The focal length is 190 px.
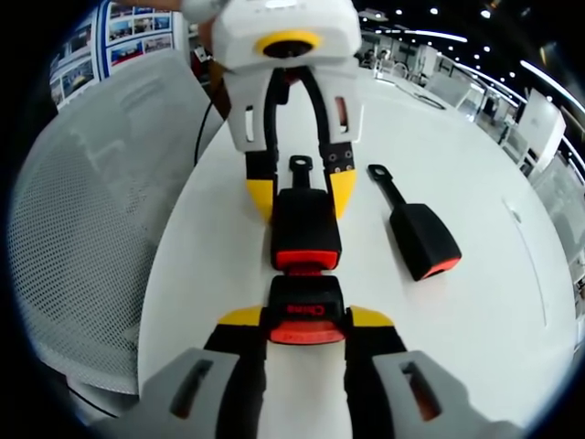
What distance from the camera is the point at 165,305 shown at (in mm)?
123

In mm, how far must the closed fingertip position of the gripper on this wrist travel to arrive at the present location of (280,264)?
38

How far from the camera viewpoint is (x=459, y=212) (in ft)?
0.65

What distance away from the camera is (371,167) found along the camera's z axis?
0.23m

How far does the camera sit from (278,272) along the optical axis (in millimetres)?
149

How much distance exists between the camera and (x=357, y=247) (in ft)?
0.54

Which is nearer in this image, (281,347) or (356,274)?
(281,347)

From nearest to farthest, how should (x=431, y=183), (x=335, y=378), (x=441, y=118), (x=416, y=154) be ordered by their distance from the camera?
1. (x=335, y=378)
2. (x=431, y=183)
3. (x=416, y=154)
4. (x=441, y=118)

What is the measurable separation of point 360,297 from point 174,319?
0.493 feet

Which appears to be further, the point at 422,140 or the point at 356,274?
the point at 422,140

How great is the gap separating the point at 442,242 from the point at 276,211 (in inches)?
5.67

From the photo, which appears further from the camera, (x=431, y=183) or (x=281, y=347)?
(x=431, y=183)

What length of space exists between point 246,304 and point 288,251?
5.3cm

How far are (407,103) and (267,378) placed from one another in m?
0.77

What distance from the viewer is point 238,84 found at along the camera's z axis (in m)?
0.10

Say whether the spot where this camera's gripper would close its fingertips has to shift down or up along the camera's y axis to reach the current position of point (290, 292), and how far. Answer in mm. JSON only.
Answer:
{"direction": "up", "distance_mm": 20}

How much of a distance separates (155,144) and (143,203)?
0.256 ft

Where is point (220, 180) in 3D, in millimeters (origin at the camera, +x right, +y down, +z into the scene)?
(-93, -51, 212)

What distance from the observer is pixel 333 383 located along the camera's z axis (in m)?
0.10

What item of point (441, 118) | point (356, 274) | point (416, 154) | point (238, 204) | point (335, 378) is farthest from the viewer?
point (441, 118)

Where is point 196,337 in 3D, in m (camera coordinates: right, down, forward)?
(-0.077, 0.086, 0.112)

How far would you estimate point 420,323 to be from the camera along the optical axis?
0.397ft

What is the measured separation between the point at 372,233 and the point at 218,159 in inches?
8.40

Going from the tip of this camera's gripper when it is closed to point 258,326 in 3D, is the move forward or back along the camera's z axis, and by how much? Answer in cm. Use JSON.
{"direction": "back", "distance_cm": 4.3}

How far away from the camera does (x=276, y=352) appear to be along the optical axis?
112mm

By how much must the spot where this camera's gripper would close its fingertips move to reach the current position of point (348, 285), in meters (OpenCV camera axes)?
(0.035, -0.013, 0.018)

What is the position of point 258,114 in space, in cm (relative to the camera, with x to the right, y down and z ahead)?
(-2.8, -7.5, 11.7)
